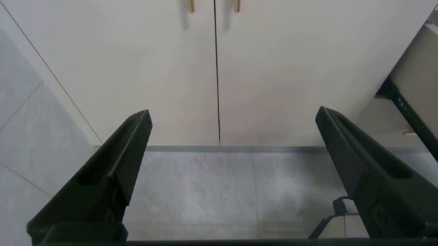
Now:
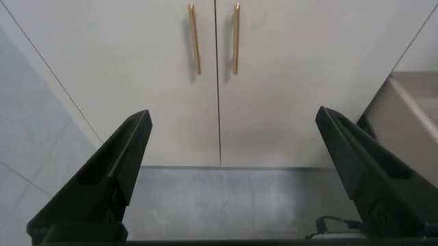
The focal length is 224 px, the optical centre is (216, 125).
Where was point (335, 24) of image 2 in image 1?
out of view
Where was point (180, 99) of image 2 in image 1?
[169, 54]
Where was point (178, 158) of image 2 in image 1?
[171, 136]
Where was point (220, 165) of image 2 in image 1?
[220, 144]
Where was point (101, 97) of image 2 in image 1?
[75, 53]
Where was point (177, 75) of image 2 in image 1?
[164, 19]
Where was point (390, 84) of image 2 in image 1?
[427, 29]
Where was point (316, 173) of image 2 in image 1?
[327, 155]
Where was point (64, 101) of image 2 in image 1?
[31, 59]
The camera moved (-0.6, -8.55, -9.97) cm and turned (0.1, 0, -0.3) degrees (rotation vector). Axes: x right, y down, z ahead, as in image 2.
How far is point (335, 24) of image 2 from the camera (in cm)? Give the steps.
Same point in image 1: out of view, so can't triangulate
Estimated depth ≈ 42.5 cm
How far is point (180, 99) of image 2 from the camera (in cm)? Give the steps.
Same point in image 1: (169, 54)
Lens distortion: small
Corrected for the turn = (169, 54) rotated by (-0.1, 0, 0.3) degrees = (169, 54)
Parallax in y = 54 - 99 = -45 px
Pixels from centre = 54 - 125 = -71 px
Depth = (focal length * move down - pixels from centre * move ahead) / parallax = (224 * (-8.55) - (-71) * (-9.97)) / (-45) = (-1915.2 - 707.87) / (-45) = -2623.07 / (-45) = 58.3 cm
